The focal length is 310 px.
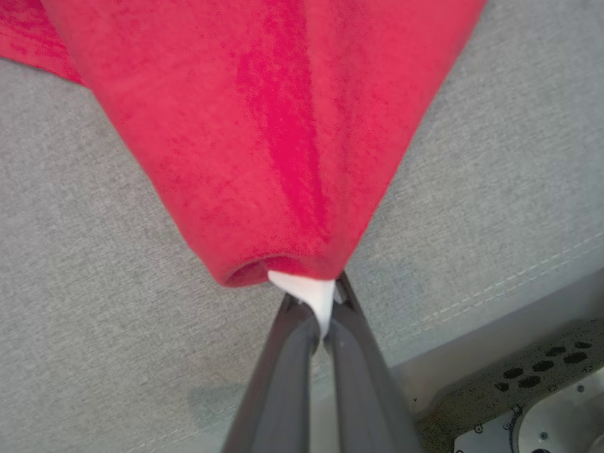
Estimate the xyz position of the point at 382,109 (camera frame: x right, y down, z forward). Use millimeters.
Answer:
(35, -51, 133)

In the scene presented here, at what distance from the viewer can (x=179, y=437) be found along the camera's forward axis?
14.1cm

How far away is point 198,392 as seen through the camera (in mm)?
141

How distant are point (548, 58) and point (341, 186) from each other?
0.118 meters

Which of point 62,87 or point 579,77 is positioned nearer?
point 579,77

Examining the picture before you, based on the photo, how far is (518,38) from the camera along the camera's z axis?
0.442 ft

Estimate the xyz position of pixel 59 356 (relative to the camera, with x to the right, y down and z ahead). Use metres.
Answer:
(-0.113, 0.061, 0.145)

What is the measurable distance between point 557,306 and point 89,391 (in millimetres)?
228

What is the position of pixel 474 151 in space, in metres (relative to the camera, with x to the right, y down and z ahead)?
(0.079, -0.035, 0.135)

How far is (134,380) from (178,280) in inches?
2.06

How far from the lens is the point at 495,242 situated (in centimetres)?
13.5

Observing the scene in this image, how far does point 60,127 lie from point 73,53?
0.034 metres

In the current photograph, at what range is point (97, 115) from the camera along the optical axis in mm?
149

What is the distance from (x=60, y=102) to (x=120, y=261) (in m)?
0.082

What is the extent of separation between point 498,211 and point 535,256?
28 millimetres

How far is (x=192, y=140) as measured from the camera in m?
0.136

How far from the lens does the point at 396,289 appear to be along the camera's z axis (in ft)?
0.449

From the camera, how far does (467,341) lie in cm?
13.8

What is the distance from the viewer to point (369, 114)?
0.133 metres
